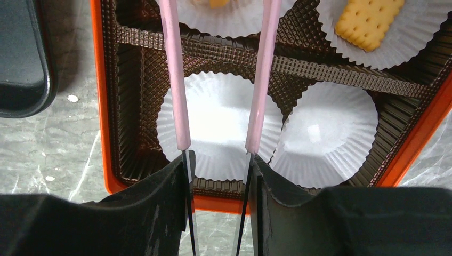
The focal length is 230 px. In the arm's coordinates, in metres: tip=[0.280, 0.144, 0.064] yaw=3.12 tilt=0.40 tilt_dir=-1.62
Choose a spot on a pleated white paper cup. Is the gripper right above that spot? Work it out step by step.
Pleated white paper cup: pixel (328, 133)
Spot straight below the gripper: (223, 122)
Error right in the picture ≈ 0.091 m
Error up in the picture ≈ -0.013 m
Picture right, in the arm's axes = (cos(yaw), sin(yaw)) = (cos(3.12), sin(3.12)) = (-1.000, 0.022)
Picture up, in the arm's axes = (-sin(yaw), cos(yaw)) = (-0.022, -1.000)
Move = error right × picture right + error up × picture up = 0.091 × (-1.000, 0.022) + (-0.013) × (-0.022, -1.000) = (-0.091, 0.015) m
Goal = tip + move = (0.280, 0.144) + (-0.091, 0.015) = (0.189, 0.159) m
Length of the move = √((-0.091)² + 0.015²) = 0.092 m
Lined up (within 0.02 m)? 0.092 ≥ 0.02, so no
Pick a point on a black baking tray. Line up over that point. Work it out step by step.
Black baking tray: pixel (29, 87)
Spot straight below the gripper: (223, 122)
Error right in the picture ≈ -0.149 m
Error up in the picture ≈ 0.033 m
Picture right, in the arm's axes = (cos(yaw), sin(yaw)) = (cos(3.12), sin(3.12)) = (-1.000, 0.022)
Picture up, in the arm's axes = (-sin(yaw), cos(yaw)) = (-0.022, -1.000)
Move = error right × picture right + error up × picture up = -0.149 × (-1.000, 0.022) + 0.033 × (-0.022, -1.000) = (0.148, -0.036) m
Goal = tip + move = (0.280, 0.144) + (0.148, -0.036) = (0.428, 0.108) m
Length of the move = √(0.148² + (-0.036)²) = 0.152 m
Lined up already (within 0.02 m)? 0.152 ≥ 0.02, so no
